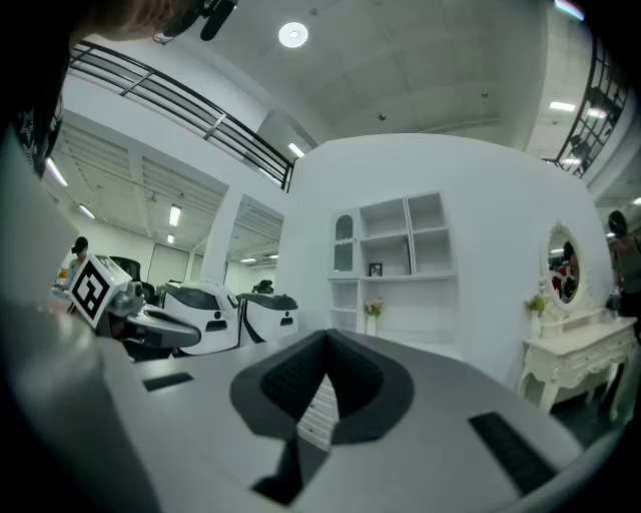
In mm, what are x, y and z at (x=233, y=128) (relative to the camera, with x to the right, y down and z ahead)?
(-1529, -2129, 1854)

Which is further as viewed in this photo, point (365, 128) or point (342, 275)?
point (365, 128)

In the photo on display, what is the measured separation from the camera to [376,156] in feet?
5.425

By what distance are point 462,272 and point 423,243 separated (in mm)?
388

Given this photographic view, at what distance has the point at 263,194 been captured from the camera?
2113 millimetres

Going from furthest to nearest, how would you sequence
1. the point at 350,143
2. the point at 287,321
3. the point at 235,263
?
the point at 235,263
the point at 350,143
the point at 287,321

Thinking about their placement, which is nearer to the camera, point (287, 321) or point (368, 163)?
point (287, 321)

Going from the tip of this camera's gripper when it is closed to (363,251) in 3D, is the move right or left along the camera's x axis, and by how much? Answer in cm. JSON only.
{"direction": "right", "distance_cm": 33.1}

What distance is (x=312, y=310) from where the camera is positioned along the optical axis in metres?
1.626

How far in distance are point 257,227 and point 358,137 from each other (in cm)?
269.7

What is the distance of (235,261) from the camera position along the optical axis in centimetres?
632.6

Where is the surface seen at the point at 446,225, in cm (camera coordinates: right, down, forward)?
(84.2, -20.9, 88.1)

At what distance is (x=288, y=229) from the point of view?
224.8 centimetres

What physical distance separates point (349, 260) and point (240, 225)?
3.021 m

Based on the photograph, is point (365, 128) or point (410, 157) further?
point (365, 128)

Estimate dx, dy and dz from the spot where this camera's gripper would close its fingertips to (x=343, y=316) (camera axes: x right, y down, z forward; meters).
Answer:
(0.179, 0.531, 1.297)

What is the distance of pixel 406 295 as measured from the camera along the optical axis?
1.142 metres

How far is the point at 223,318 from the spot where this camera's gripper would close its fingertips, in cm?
112.4

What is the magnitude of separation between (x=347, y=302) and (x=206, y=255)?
169.9cm

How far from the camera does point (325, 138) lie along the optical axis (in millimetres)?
3885

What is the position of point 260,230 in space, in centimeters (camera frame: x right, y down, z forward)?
(-154.1, -59.8, 343.5)

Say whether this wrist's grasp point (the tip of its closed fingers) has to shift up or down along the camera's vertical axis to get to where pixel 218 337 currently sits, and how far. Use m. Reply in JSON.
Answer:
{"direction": "down", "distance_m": 0.503}

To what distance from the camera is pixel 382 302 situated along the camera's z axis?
3.891 ft

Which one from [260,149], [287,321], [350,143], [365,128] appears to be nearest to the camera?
[287,321]

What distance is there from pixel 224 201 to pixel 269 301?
138.1 centimetres

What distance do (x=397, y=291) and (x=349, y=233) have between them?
25.30 inches

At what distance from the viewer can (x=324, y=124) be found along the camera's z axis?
12.856ft
